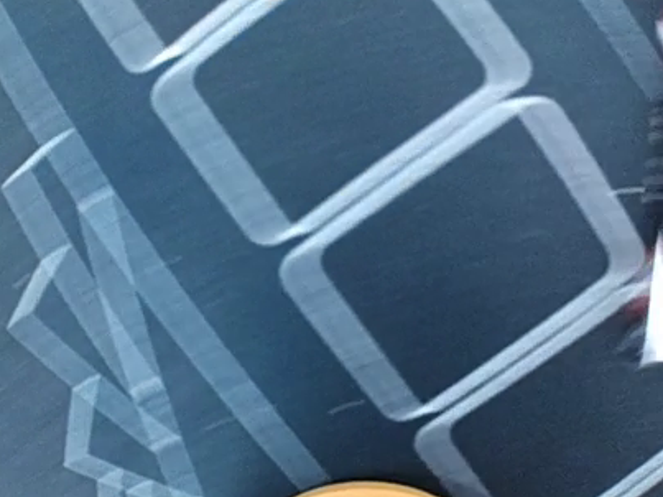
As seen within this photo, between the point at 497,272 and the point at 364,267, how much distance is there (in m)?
0.021

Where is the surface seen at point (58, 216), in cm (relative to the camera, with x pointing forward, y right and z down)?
(8.9, -4.8, -0.6)

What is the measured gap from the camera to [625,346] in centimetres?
8.3

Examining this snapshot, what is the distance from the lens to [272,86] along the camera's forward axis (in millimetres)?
84

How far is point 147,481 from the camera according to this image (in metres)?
0.094

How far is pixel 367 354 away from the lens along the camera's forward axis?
0.286ft

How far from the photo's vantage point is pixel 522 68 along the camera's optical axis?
0.262 feet

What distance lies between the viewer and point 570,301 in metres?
0.083

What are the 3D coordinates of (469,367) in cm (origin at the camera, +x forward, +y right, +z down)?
(8.6, 2.2, 1.9)

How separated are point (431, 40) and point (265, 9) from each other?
0.086 ft

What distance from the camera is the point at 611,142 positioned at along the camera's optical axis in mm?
80

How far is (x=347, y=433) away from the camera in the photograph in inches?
3.51

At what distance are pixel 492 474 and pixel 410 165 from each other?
0.054 metres

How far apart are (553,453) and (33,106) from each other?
0.109 metres

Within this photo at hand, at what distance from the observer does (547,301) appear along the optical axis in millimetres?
84

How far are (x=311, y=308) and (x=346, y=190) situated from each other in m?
0.019

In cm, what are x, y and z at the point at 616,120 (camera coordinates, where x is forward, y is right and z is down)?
(7.9, 4.5, -2.1)

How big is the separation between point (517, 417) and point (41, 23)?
0.107 m
